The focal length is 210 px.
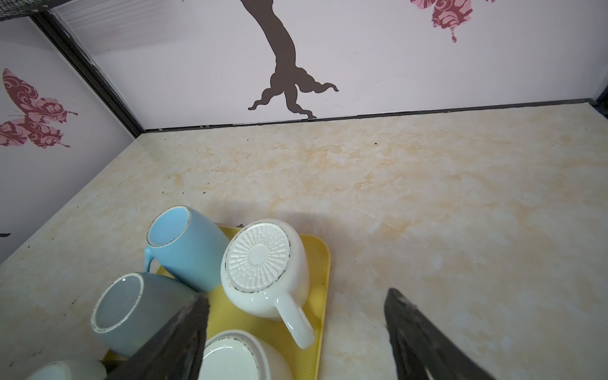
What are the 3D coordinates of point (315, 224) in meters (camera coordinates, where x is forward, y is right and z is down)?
(0.340, 0.032, 0.066)

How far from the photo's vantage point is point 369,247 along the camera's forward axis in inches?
11.64

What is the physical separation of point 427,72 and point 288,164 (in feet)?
1.130

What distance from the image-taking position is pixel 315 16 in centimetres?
43.7

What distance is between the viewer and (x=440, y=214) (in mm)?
302

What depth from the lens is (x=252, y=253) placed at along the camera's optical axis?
0.230 m

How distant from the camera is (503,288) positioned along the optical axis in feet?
0.761

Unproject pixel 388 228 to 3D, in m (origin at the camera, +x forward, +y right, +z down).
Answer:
(0.307, 0.135, 0.065)

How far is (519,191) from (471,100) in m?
0.242

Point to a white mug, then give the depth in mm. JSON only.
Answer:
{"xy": [260, 260], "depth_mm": 223}

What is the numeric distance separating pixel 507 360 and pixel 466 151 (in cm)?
27.9

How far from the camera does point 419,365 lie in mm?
76

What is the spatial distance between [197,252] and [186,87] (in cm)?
52.3

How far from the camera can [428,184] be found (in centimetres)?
33.9

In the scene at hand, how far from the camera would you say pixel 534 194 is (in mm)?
289

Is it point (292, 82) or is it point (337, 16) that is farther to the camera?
point (292, 82)

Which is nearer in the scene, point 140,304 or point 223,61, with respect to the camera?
point 140,304

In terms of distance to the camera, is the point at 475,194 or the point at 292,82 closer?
the point at 475,194
